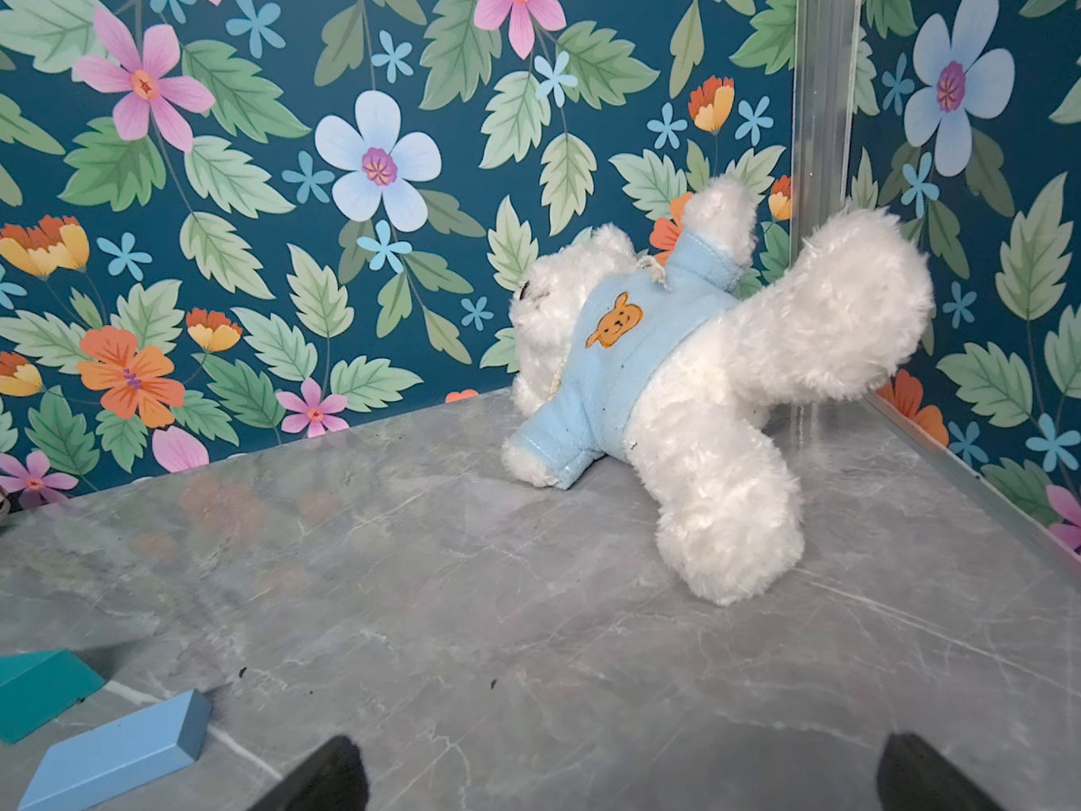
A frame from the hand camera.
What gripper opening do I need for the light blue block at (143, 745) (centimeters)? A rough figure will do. approx. 3 cm
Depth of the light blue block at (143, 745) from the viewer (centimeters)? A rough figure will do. approx. 23 cm
